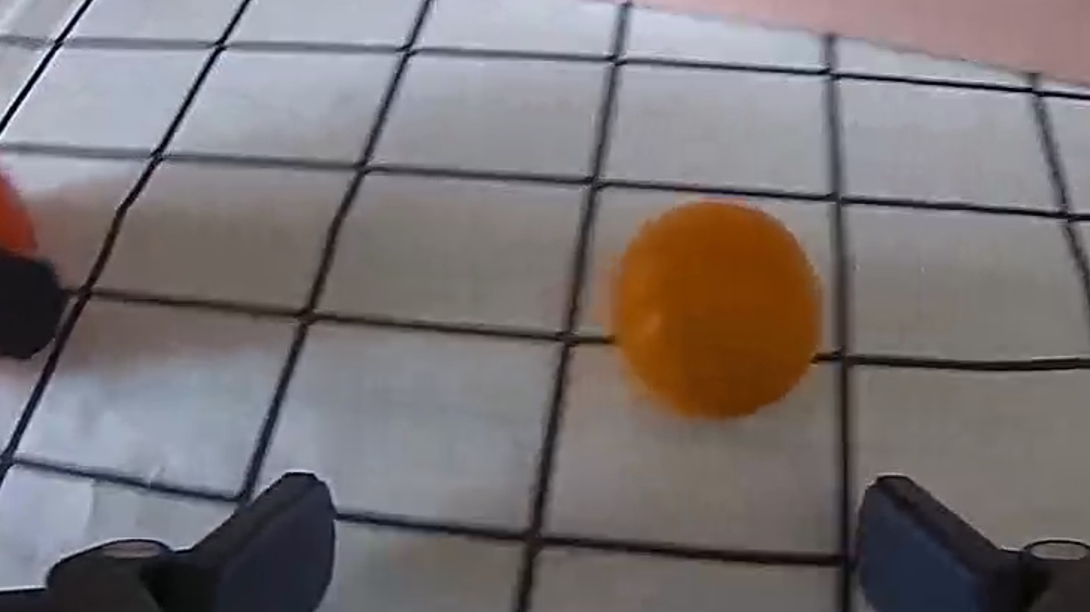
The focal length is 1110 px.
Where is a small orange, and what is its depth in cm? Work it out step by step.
Location: (715, 298)
Edges: (716, 201), (716, 416)
Apparent size = 416 - 201 = 215 px
Real size ≈ 3.3 cm
Depth = focal length * real size / apparent size = 1110 * 3.3 / 215 = 17.0 cm
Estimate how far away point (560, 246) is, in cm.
20.8
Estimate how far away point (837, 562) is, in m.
0.161
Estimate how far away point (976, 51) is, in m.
0.240
